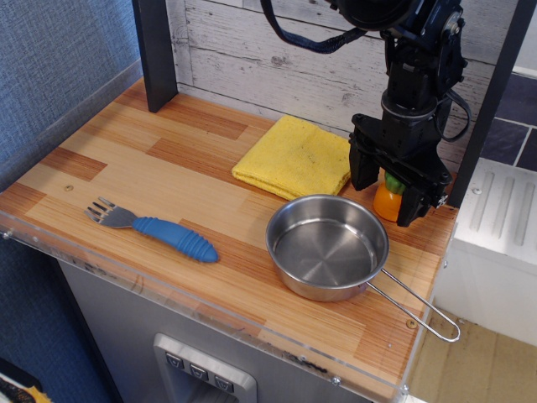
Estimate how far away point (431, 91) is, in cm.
35.9
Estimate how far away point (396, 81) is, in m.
0.360
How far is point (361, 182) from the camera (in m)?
0.459
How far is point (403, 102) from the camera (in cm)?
36.6
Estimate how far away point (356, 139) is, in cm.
43.6
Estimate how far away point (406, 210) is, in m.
0.414
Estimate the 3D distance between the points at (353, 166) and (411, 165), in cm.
6.8
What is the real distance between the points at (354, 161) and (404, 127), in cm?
7.7
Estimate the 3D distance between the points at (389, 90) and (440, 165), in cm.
7.2
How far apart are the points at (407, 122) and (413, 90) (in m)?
0.026
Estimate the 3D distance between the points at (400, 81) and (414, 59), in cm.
1.7
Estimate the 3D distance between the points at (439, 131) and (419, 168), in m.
0.038
